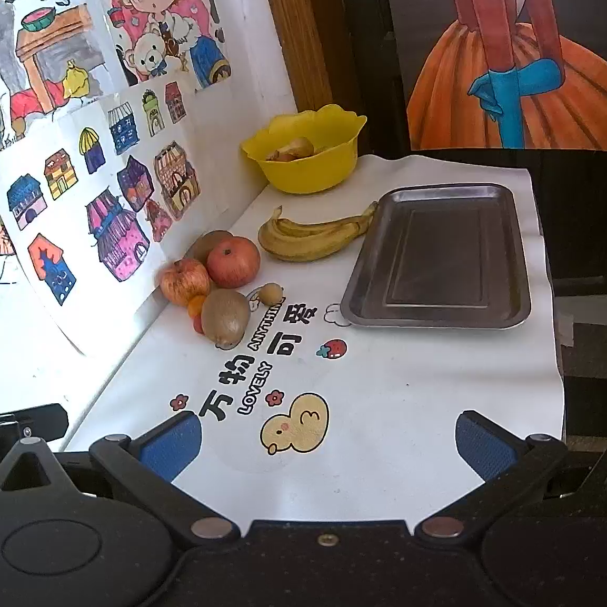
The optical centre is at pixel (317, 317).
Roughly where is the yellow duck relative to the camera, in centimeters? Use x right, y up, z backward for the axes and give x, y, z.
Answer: [-3.1, -9.8, -35.6]
